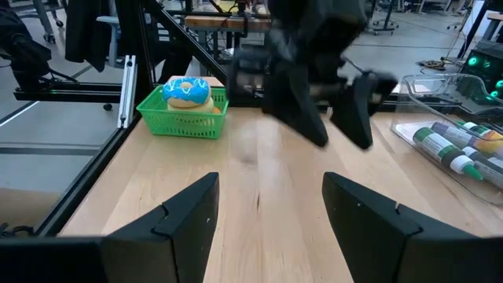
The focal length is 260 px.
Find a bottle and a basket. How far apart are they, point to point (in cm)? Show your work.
Bottle: pixel (438, 148), depth: about 40.6 cm
Basket: pixel (168, 123), depth: about 43.4 cm
Offset in the image plane: about 44.3 cm
Depth offset = 43.4 - 40.6 = 2.8 cm
Straight-line distance = sqrt(offset in the image plane^2 + depth offset^2) = sqrt(44.3^2 + 2.8^2) = 44.4 cm
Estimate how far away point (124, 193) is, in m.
0.337
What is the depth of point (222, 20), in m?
1.563
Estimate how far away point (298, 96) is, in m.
0.238
